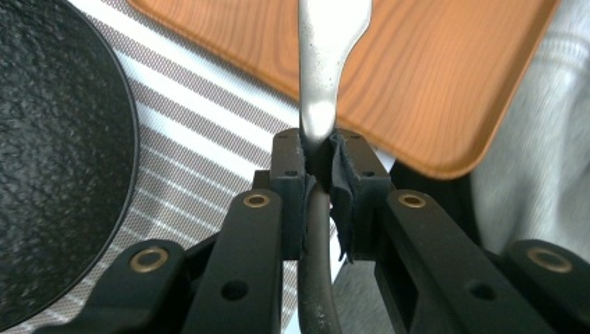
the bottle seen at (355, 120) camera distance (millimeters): bottle not found
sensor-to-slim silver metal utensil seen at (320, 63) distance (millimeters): 89
